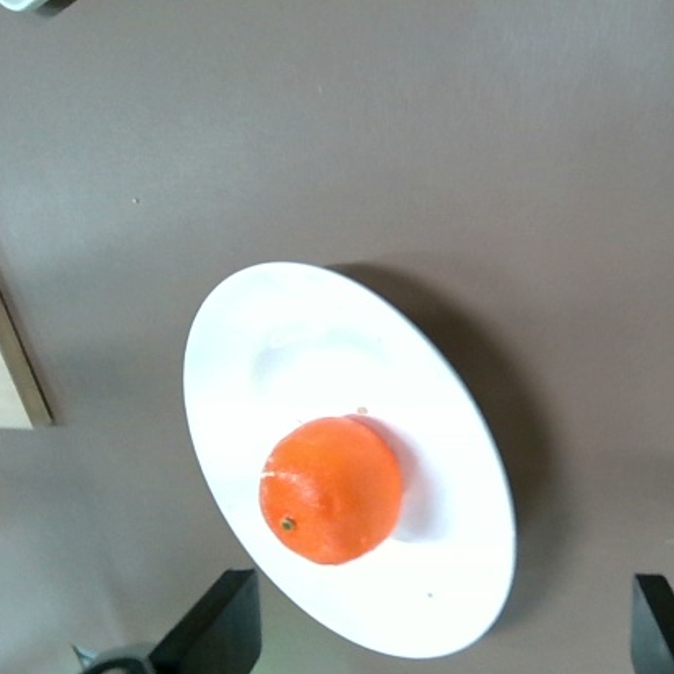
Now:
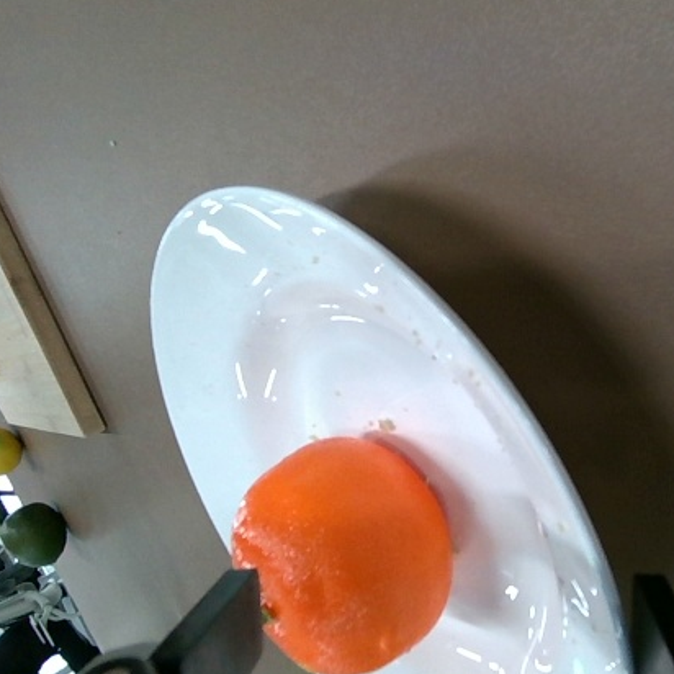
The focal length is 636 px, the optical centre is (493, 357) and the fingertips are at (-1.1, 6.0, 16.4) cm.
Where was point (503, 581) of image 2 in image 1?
[434, 507]
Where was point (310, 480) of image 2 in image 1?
[322, 440]
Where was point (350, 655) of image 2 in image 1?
[343, 546]
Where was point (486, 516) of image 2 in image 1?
[427, 466]
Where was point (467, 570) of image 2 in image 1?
[409, 501]
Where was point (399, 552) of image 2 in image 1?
[377, 485]
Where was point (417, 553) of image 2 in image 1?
[386, 487]
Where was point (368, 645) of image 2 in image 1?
[355, 540]
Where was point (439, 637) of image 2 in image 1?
[387, 545]
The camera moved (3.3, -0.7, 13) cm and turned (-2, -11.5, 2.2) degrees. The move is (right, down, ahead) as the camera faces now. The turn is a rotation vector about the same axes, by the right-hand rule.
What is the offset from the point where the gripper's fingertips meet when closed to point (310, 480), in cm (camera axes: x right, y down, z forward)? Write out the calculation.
Match in image 1: (322, 440)
Lens distortion: small
Corrected for the turn = (322, 440) rotated by (2, 11.5, -2.2) degrees = (457, 419)
Disparity in x = 457 - 310 = 147 px
Pixels from centre = 457 - 493 = -36 px
Depth = (focal length * move right - pixels from centre * move ahead) / disparity = (636 * 3.3 - (-36) * 13) / 147 = (2098.8 - (-468)) / 147 = 2566.8 / 147 = 17.5 cm
Right of the camera = (x - centre x) * depth / focal length = (310 - 493) * 17.5 / 636 = -5.0 cm
Down from the camera = (y - centre y) * depth / focal length = (480 - 357) * 17.5 / 636 = 3.4 cm
Offset = (right, down, depth) - fingertips = (-5.0, 3.4, 17.5) - (-1.1, 6.0, 16.4) = (-3.9, -2.6, 1.1) cm
Between the fingers? no
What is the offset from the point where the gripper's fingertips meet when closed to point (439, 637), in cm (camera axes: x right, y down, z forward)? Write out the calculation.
Match in image 1: (387, 545)
Lens distortion: small
Corrected for the turn = (387, 545) rotated by (2, 11.5, -2.2) degrees = (523, 520)
Disparity in y = 520 - 637 = -117 px
Pixels from centre = 520 - 357 = 163 px
Depth = (focal length * move down - pixels from centre * move ahead) / disparity = (636 * (-0.7) - 163 * 13) / (-117) = (-445.2 - 2119) / (-117) = -2564.2 / (-117) = 21.9 cm
Right of the camera = (x - centre x) * depth / focal length = (439 - 493) * 21.9 / 636 = -1.9 cm
Down from the camera = (y - centre y) * depth / focal length = (637 - 357) * 21.9 / 636 = 9.6 cm
Offset = (right, down, depth) - fingertips = (-1.9, 9.6, 21.9) - (-1.1, 6.0, 16.4) = (-0.8, 3.6, 5.5) cm
Between the fingers? no
